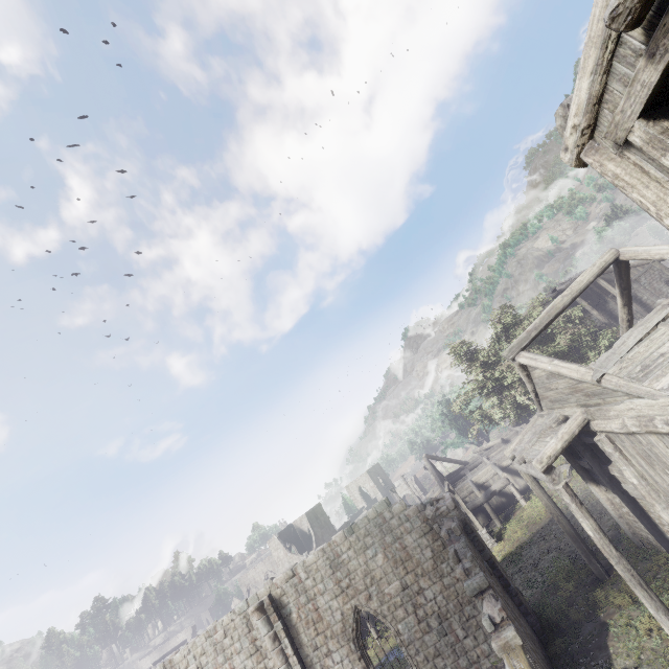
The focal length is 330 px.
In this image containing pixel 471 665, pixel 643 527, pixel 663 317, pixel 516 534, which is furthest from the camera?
pixel 516 534

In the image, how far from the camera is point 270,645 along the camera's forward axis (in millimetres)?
14953

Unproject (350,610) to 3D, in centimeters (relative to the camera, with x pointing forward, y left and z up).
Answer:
(1495, -72, -1235)

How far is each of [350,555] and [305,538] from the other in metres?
37.3

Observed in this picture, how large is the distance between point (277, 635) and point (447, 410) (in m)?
32.9

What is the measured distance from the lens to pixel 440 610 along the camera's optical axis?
14023 mm

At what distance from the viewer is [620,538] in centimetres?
1448

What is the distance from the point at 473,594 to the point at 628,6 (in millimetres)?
14478

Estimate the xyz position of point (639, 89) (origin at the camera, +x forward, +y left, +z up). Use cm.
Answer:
(334, -304, 244)

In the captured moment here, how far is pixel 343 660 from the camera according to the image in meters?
14.6

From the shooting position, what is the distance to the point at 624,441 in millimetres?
9664

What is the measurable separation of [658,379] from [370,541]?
12918 millimetres

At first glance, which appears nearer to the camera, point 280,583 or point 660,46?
point 660,46

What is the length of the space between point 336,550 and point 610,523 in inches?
521

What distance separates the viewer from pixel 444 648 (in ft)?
44.8

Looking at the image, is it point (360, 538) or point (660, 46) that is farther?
point (360, 538)

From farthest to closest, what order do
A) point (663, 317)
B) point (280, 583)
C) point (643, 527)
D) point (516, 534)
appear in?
point (516, 534) > point (280, 583) > point (643, 527) > point (663, 317)

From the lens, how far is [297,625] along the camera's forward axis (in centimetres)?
1541

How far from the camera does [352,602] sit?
14992 mm

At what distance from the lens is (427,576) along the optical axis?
47.5 feet

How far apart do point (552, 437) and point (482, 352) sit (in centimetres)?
1204

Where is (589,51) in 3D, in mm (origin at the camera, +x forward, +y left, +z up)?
(3514, -2674, 2970)

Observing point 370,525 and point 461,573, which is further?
point 370,525
